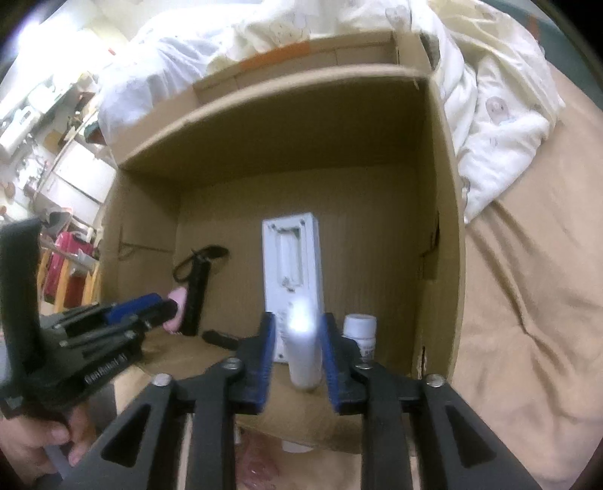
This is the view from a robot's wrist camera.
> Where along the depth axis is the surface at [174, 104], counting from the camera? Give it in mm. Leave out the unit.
230
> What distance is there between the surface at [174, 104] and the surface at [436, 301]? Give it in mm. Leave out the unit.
360
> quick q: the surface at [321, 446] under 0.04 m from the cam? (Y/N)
N.
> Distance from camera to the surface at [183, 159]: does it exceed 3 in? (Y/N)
Y.
